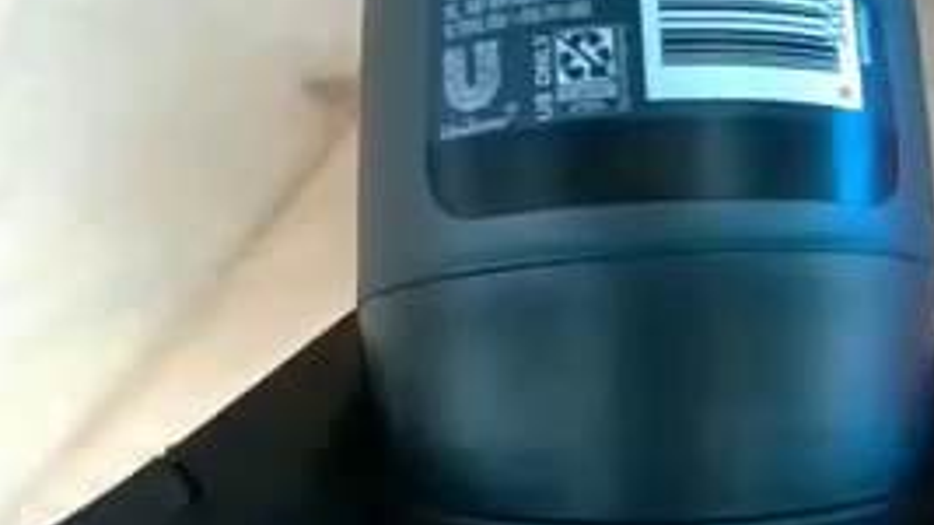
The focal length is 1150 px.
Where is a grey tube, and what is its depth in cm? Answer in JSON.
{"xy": [652, 78], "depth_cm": 7.3}
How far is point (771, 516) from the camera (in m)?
0.072
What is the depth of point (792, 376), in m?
0.073
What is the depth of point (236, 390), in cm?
14.8
